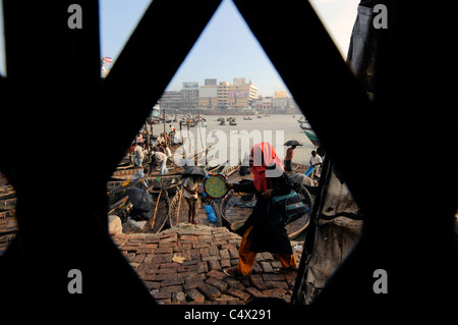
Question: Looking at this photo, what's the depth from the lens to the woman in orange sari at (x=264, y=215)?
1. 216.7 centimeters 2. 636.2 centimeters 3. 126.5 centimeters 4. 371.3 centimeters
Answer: 4

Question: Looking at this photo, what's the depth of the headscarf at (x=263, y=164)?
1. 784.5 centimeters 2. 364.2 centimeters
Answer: 2

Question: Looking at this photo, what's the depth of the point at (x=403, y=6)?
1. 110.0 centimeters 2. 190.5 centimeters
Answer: 1

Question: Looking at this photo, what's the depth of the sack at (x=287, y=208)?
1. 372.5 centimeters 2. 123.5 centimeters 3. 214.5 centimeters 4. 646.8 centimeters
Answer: 1

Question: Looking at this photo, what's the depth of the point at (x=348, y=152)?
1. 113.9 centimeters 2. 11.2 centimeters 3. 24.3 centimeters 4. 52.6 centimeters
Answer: 1

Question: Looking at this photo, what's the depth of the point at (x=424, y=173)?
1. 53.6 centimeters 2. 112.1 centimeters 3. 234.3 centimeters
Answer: 2

